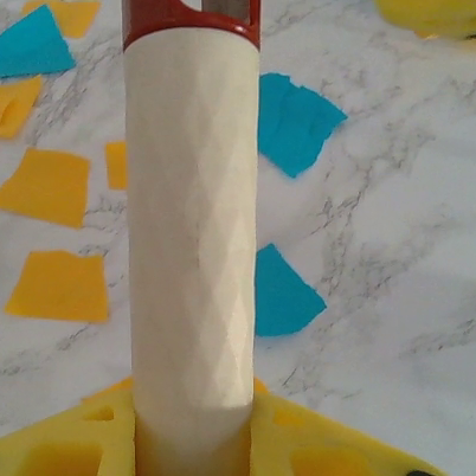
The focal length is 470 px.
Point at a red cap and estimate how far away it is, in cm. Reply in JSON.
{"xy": [192, 17], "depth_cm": 6.7}
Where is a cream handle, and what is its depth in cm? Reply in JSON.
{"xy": [194, 230], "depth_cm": 7.0}
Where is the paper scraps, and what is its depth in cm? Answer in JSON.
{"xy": [56, 185], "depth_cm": 31.3}
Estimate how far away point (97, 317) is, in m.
0.27
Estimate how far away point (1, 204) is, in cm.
30.6
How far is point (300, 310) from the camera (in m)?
0.27
